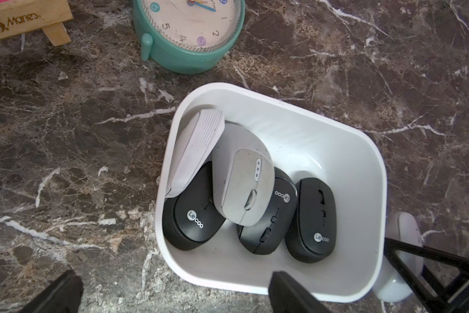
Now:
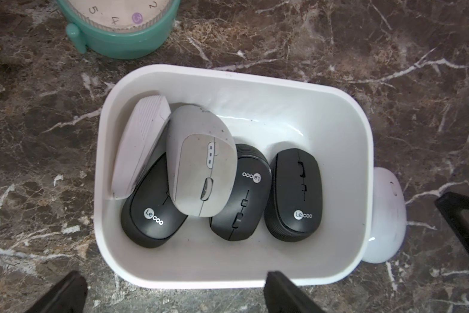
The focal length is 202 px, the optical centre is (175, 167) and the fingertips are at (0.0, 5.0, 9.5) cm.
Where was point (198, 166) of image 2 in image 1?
[246, 177]
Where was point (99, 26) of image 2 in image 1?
[171, 41]
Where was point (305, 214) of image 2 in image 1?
[323, 237]
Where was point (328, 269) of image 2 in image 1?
[344, 290]
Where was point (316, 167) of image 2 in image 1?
[332, 197]
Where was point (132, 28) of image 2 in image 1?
[199, 48]
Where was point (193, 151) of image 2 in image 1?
[244, 164]
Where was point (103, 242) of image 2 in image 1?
[160, 233]
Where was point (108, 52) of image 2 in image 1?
[168, 64]
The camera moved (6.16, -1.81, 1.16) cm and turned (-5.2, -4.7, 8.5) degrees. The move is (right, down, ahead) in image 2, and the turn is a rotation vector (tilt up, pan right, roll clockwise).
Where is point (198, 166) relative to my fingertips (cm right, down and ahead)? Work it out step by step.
In image 1: (246, 177)
Lens distortion: small
Without the rotation = (246, 177) rotated by (5.2, 4.7, -8.5) degrees = (265, 146)
Parallax in x = 265 - 198 = 67 px
Pixels from centre = 265 - 175 = 90 px
Depth = (focal length · move right - pixels from centre · move ahead) / parallax = (202 · 6.16 - 90 · 1.16) / 67 = (1244.32 - 104.4) / 67 = 1139.92 / 67 = 17.0 cm
Right of the camera = (x - centre x) · depth / focal length = (198 - 175) · 17.0 / 202 = 1.9 cm
Down from the camera = (y - centre y) · depth / focal length = (166 - 167) · 17.0 / 202 = -0.1 cm
Offset = (right, down, depth) - fingertips = (1.9, -0.1, 17.0) - (0.0, 5.0, 9.5) = (1.9, -5.1, 7.5) cm
Between the fingers? no
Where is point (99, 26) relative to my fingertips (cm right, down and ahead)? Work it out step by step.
In image 1: (171, 41)
Lens distortion: small
Without the rotation = (171, 41) rotated by (5.2, 4.7, -8.5) degrees = (167, 15)
Parallax in x = 167 - 99 = 68 px
Pixels from centre = 167 - 175 = -8 px
Depth = (focal length · move right - pixels from centre · move ahead) / parallax = (202 · 6.16 - (-8) · 1.16) / 68 = (1244.32 - (-9.28)) / 68 = 1253.6 / 68 = 18.4 cm
Right of the camera ≈ -6.9 cm
Down from the camera ≈ -12.0 cm
Offset = (right, down, depth) - fingertips = (-6.9, -12.0, 18.4) - (0.0, 5.0, 9.5) = (-6.9, -17.0, 8.9) cm
Between the fingers? no
